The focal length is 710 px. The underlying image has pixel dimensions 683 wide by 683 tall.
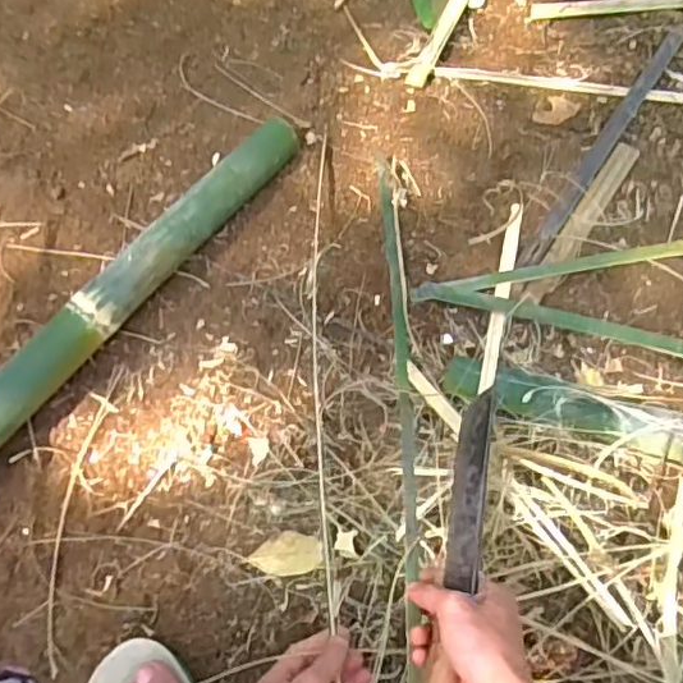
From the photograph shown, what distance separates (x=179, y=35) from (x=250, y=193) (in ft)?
1.142

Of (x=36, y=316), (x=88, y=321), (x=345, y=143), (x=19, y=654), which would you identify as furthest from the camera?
(x=345, y=143)

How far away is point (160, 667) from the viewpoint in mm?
643

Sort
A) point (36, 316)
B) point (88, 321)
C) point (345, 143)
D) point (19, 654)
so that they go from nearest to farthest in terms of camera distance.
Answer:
point (19, 654) < point (88, 321) < point (36, 316) < point (345, 143)

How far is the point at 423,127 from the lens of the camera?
36.44 inches

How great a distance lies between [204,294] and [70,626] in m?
0.368

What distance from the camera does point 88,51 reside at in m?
1.044

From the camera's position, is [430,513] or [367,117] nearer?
[430,513]

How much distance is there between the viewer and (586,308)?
821 mm

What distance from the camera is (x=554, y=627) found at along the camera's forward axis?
0.644 meters

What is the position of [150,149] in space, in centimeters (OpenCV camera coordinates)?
(-25.5, -25.7, 96.1)

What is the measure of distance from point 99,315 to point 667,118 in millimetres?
733

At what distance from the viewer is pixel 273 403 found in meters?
0.780

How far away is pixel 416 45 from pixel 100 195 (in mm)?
474

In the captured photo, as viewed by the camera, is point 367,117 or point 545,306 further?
point 367,117

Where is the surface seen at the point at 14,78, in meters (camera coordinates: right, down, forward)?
(-0.460, -0.371, 1.023)

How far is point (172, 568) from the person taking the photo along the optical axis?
2.326 ft

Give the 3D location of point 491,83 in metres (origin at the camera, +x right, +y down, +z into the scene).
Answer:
(0.202, -0.346, 0.942)

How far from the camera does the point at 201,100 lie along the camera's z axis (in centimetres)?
99.5

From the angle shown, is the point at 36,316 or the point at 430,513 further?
the point at 36,316

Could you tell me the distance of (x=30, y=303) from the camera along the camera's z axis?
2.776 feet

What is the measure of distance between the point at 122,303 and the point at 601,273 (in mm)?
552

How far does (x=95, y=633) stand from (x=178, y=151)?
1.940 ft
